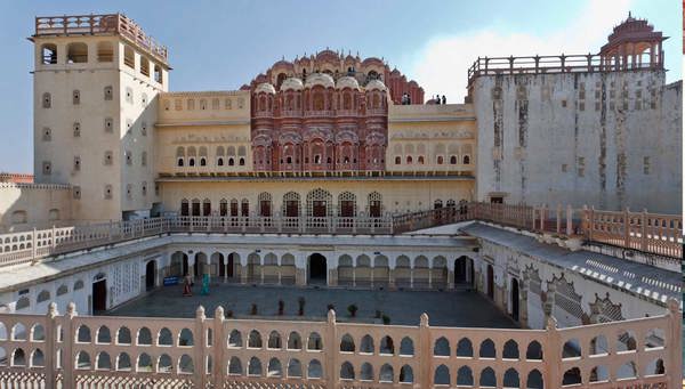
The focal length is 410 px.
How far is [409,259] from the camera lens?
69.6 feet

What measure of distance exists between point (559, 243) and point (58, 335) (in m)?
11.9

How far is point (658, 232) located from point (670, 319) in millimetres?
3449

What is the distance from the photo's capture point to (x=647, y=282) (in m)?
7.73

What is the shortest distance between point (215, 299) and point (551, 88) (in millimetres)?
20070

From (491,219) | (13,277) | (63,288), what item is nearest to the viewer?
(13,277)

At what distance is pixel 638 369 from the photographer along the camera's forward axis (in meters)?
5.73

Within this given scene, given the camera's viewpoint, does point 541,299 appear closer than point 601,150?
Yes

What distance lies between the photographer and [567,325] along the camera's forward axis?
430 inches

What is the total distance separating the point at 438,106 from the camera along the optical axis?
23.4 m

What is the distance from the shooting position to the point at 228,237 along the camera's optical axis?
2102 cm

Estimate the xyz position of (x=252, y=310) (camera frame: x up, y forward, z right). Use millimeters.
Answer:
(-4369, 15484, -3362)

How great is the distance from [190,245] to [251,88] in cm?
1147

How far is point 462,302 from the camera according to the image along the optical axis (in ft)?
57.9

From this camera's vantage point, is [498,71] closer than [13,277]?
No

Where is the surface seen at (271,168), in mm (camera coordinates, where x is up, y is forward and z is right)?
(1543, 24250, -4192)

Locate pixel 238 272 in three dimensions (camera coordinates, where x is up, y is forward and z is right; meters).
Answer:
(-4.35, 23.14, -5.86)

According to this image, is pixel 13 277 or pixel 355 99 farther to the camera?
pixel 355 99

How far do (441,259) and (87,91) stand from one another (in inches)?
798

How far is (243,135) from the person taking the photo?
2441cm

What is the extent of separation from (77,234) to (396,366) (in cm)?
1415

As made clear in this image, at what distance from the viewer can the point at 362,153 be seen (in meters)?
24.0

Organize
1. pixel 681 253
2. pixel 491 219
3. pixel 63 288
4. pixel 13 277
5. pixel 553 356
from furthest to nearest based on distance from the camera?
pixel 491 219
pixel 63 288
pixel 13 277
pixel 681 253
pixel 553 356
